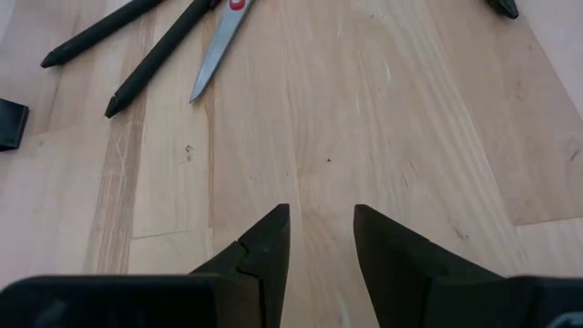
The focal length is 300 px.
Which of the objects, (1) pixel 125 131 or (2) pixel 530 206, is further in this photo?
(1) pixel 125 131

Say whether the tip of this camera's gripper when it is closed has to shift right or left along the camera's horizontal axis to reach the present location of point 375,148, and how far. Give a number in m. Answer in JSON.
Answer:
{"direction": "right", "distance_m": 0.032}

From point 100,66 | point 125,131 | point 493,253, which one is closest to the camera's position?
point 493,253

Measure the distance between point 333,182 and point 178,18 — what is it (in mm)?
172

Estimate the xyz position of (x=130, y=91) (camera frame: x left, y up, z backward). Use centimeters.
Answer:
(10.6, 4.8, -19.1)

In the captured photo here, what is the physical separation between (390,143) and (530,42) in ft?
0.320

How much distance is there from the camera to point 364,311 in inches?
4.98

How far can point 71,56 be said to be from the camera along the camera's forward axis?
0.709 feet

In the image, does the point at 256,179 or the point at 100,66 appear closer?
the point at 256,179

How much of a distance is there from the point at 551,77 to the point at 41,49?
345mm

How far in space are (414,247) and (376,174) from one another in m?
0.080

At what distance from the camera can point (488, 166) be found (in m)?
0.140

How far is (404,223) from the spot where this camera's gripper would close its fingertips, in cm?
5.0

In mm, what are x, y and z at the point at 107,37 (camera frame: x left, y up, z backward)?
(141, 97, -222)

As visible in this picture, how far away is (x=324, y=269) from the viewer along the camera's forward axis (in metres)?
0.136

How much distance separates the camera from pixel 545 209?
129 mm

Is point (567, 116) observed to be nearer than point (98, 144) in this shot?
Yes

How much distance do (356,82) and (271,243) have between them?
0.126 m

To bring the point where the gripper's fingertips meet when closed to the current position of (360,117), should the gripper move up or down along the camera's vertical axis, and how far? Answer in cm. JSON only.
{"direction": "up", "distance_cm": 4.4}

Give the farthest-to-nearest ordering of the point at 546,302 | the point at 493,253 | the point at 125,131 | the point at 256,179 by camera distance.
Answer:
the point at 125,131 > the point at 256,179 > the point at 493,253 > the point at 546,302

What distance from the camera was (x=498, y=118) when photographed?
0.147m

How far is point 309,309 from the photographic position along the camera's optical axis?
0.131 m

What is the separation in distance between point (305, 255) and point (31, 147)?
19.6 cm

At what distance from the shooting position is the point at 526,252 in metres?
0.124

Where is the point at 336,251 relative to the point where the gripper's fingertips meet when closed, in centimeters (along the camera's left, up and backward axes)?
(-1.0, -2.2, -2.8)

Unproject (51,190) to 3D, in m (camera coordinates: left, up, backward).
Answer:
(0.148, -0.015, -0.179)

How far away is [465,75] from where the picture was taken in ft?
0.523
